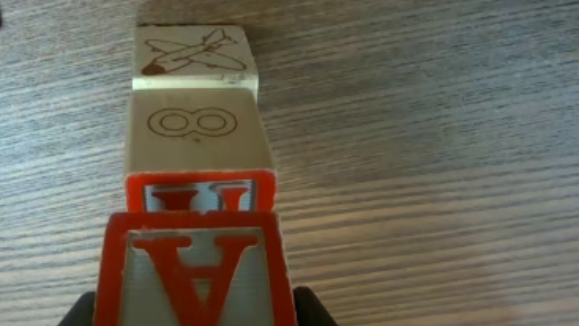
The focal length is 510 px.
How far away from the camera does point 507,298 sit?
0.263 meters

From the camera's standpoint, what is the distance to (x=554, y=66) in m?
0.178

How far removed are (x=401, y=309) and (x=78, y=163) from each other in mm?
166

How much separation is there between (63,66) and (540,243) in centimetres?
20.7

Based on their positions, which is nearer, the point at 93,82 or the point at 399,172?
the point at 93,82

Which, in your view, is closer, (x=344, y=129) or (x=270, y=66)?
(x=270, y=66)

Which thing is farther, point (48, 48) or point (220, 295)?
point (48, 48)

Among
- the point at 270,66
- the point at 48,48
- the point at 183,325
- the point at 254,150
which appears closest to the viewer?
the point at 183,325

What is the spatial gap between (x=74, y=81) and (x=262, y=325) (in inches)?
3.96

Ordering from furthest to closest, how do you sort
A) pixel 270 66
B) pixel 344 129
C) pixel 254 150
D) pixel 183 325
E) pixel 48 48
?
pixel 344 129 → pixel 270 66 → pixel 48 48 → pixel 254 150 → pixel 183 325

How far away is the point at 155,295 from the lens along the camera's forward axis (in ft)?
0.257

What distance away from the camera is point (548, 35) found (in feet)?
0.556

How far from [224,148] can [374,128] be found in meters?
0.088

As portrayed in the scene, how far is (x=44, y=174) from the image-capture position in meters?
0.162

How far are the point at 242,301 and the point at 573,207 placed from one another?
0.622ft

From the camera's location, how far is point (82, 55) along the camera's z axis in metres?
0.139

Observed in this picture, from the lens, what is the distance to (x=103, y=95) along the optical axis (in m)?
0.148

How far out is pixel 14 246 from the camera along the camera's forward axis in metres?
0.179

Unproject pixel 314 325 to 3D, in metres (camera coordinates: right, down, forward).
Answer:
(0.003, 0.024, 0.080)

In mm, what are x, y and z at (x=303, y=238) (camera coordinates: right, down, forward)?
(5, 30, 208)

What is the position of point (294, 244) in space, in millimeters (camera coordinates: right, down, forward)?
(1, 33, 209)

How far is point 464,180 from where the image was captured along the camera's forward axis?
0.669ft
